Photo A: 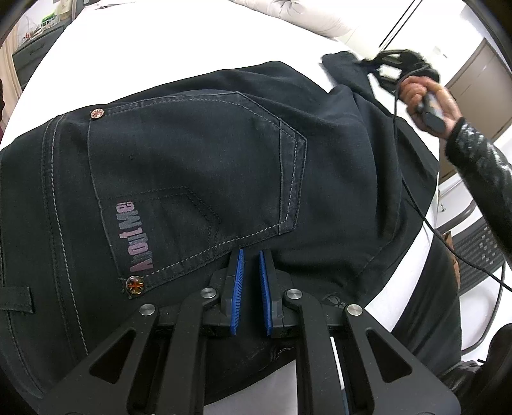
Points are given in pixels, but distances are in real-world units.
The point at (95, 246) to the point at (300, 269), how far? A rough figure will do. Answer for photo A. Roughly 13 cm in a straight line.
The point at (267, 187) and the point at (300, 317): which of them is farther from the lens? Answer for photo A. The point at (267, 187) is farther.
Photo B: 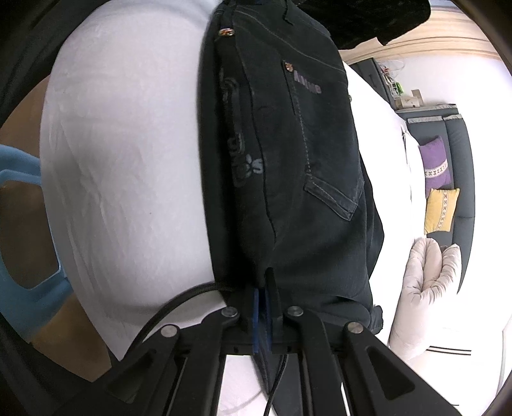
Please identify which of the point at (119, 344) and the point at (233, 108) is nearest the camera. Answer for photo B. The point at (119, 344).
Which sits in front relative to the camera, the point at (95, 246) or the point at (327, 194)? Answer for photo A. It's the point at (95, 246).
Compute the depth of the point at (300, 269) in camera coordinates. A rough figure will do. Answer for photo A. It's 13 cm away.
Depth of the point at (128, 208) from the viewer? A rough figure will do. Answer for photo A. Close to 10 cm.
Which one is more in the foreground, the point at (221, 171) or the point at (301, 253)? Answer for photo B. The point at (221, 171), it seems.
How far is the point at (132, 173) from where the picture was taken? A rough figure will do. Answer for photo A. Somewhere near 10 cm.
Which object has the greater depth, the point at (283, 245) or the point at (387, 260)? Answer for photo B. My answer is the point at (387, 260).
